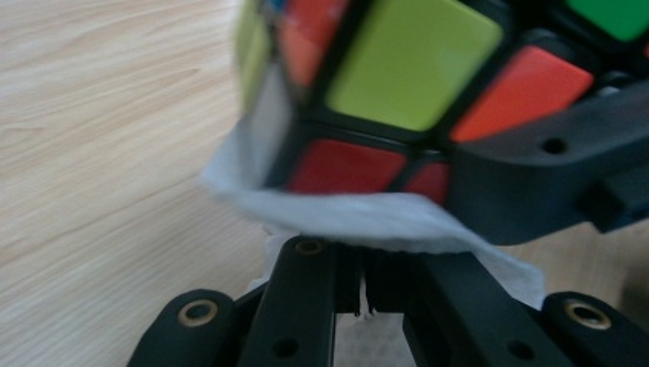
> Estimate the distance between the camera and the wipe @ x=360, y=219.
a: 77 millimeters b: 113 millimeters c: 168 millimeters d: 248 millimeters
a
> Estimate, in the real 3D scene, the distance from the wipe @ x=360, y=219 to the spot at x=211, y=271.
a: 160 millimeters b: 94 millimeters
b
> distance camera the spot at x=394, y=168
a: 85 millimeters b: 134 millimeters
a
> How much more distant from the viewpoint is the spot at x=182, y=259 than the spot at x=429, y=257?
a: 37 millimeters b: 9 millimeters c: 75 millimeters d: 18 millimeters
c
